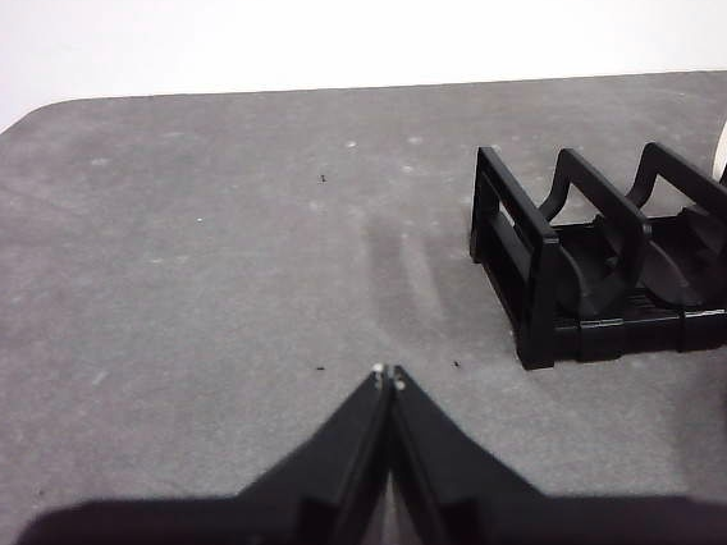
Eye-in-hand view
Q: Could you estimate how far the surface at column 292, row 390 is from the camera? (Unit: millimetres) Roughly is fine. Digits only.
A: 295
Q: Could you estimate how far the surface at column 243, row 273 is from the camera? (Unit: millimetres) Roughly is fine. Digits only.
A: 388
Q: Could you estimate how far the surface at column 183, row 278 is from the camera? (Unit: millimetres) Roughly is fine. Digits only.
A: 386
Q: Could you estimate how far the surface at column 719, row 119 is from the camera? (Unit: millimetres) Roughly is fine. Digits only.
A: 616
